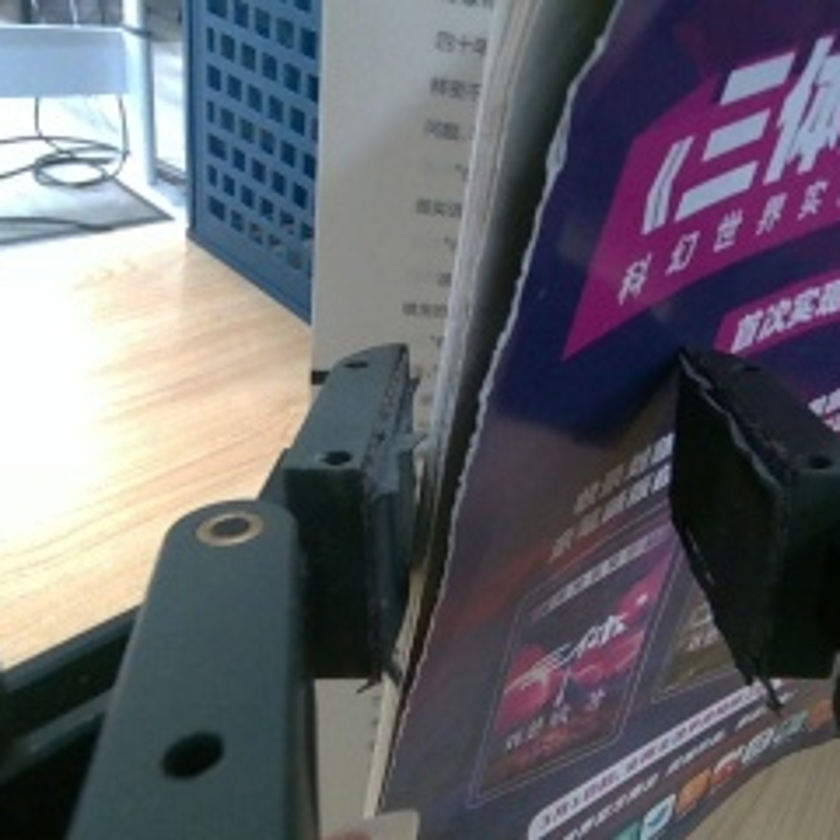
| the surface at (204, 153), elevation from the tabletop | 5.8 cm |
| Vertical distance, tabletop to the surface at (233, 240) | 1.9 cm |
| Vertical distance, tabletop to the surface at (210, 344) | 0.0 cm |
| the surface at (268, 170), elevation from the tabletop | 6.9 cm |
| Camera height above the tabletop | 21.3 cm |
